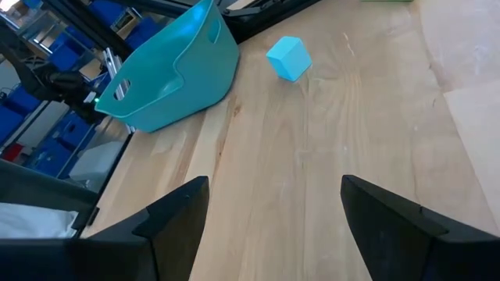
Operator: In the eye-in-hand camera, how far vertically is the light blue block at (289, 58) from the gripper's approach line?
Robot: Up: 4.5 centimetres.
Operator: How far is it from the fingertips to the teal bin at (177, 70)?
Robot: 20.5 centimetres.
Operator: What's the camera's distance to the light blue block at (289, 58)?
Robot: 24.3 centimetres.
